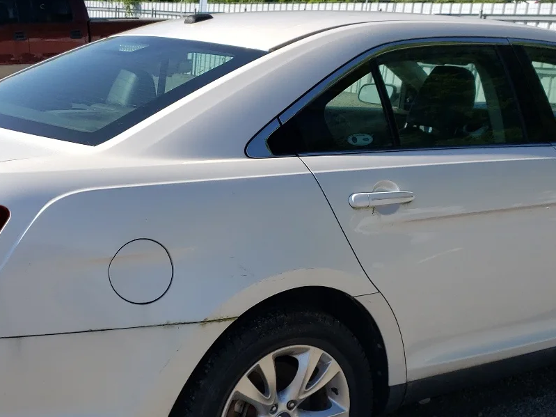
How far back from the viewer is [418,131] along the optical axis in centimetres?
326

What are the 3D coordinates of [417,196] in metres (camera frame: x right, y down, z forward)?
(0.50, -0.04, 3.05)

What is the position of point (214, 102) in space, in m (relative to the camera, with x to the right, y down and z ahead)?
(-0.21, -0.35, 2.85)

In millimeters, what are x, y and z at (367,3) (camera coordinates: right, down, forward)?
(2300, -5199, 22139)

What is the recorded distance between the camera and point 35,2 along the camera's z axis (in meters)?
15.4

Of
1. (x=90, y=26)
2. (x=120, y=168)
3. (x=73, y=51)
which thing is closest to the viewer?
(x=120, y=168)

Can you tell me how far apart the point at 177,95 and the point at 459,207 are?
1.11 meters

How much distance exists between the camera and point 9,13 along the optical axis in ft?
50.0

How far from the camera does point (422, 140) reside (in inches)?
128

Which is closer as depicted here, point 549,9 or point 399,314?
point 399,314

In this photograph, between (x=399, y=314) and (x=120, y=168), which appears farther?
(x=399, y=314)

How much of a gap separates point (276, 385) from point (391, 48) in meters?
1.35

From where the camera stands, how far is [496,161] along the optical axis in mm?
3330

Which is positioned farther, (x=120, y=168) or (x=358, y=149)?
(x=358, y=149)

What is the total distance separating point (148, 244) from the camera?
2468 mm

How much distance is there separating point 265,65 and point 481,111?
3.29 feet

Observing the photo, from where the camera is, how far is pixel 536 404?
397 centimetres

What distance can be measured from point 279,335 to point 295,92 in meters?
0.84

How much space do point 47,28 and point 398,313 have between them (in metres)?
13.7

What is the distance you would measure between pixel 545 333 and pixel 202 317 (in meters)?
1.71

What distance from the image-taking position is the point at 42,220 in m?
2.34

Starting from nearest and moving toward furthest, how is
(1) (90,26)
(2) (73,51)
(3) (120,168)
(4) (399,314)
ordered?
(3) (120,168), (4) (399,314), (2) (73,51), (1) (90,26)

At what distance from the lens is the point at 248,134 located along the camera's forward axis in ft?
9.29
